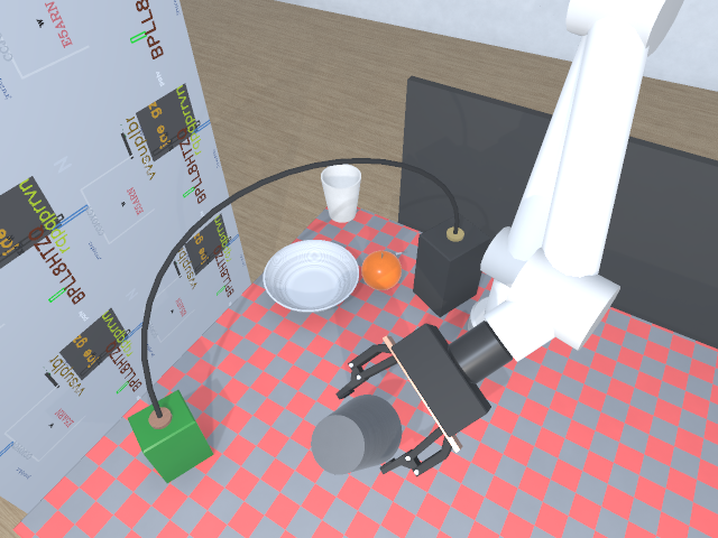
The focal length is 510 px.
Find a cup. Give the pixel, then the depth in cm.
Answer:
(341,197), 91.4 cm

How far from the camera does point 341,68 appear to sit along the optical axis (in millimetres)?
2691

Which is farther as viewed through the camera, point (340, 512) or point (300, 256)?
point (300, 256)

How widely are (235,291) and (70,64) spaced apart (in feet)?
2.467

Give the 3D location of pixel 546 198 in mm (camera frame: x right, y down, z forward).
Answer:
(215, -80, 588)

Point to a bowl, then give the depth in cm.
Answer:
(311, 276), 87.5 cm

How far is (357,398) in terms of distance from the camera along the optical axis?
57.6cm

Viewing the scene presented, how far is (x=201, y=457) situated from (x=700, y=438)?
657mm

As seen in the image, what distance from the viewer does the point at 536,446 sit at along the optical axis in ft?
2.221

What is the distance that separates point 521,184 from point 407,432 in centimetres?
67.9

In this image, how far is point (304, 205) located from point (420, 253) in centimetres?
124.4

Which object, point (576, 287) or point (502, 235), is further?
point (502, 235)

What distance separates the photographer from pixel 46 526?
24.26 inches

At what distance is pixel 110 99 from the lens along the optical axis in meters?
0.867

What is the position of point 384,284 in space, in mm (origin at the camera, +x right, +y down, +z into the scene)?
(40, 24, 822)

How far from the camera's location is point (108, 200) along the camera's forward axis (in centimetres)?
94.2

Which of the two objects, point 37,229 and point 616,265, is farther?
point 616,265

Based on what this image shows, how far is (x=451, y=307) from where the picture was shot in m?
0.819

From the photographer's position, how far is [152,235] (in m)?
1.072
